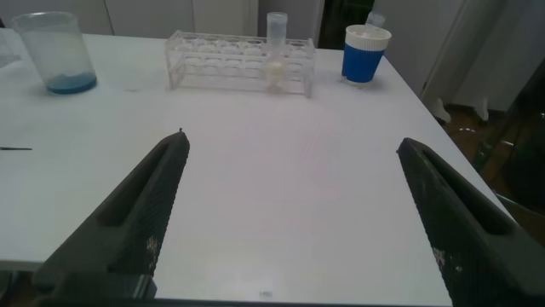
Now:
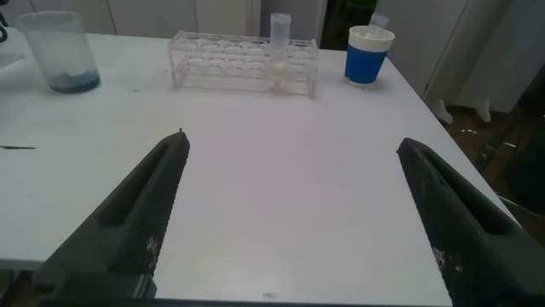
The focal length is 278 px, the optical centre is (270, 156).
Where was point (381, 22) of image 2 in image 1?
[377, 21]
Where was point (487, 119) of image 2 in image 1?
[485, 118]
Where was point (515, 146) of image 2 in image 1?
[513, 144]
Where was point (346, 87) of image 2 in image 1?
[343, 86]
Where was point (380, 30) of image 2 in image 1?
[376, 29]
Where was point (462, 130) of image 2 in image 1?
[460, 129]
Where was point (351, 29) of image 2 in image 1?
[347, 28]
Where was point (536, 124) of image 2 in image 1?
[534, 123]
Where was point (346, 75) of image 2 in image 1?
[343, 74]
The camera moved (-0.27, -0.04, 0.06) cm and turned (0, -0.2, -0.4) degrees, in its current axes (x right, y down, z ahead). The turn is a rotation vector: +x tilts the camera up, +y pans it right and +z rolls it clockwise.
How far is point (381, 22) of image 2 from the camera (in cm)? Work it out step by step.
Match in image 1: (377, 21)
Lens distortion: small
With the camera's turn undone = (377, 21) rotated by (0, 0.2, 0.4) degrees = (379, 22)
Disparity in x = 379 - 381 = -2 px, too small to triangulate
Estimated depth ≈ 48.6 cm
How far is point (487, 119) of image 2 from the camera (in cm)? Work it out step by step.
Match in image 1: (485, 118)
Lens distortion: small
With the camera's turn undone = (485, 118) rotated by (0, 0.2, 0.4) degrees = (487, 119)
Disparity in x = 487 - 487 = 0 px, too small to triangulate
Estimated depth ≈ 173.3 cm
